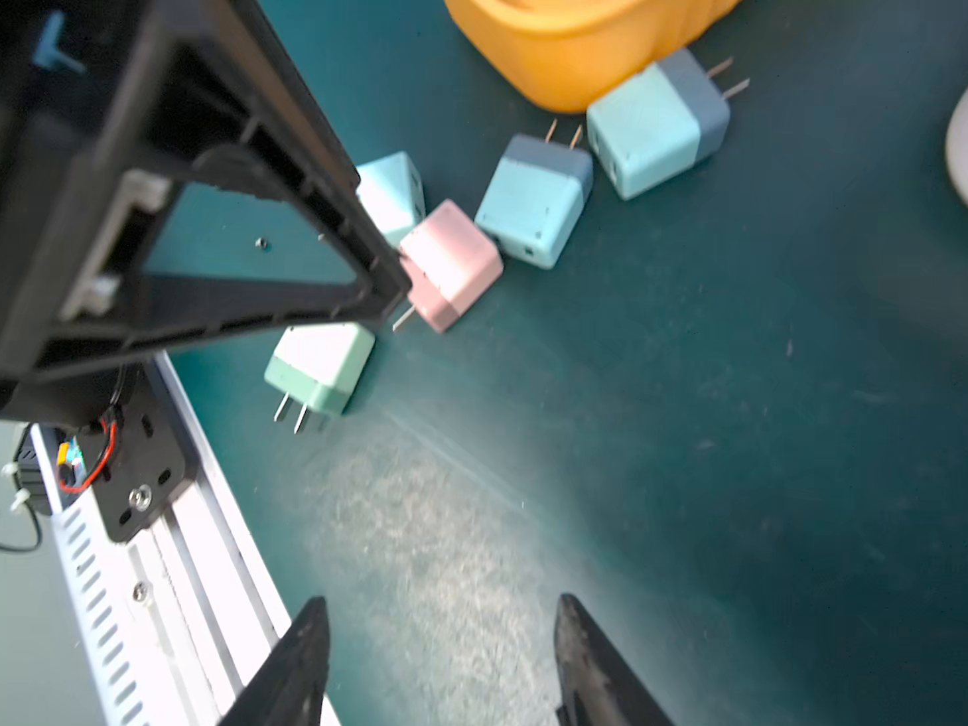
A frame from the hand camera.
Input: Tell me whether the hand should shift up or down, as the wrist camera sees it, to point at the yellow bin near [566, 48].
Output: Up.
Input: How much approach distance remains between the fingertips and the yellow bin near [566, 48]?
Output: 6.3 inches.
Input: Where does the yellow bin near [566, 48] sit laterally compared with the fingertips?
Output: Right 1.9 inches.
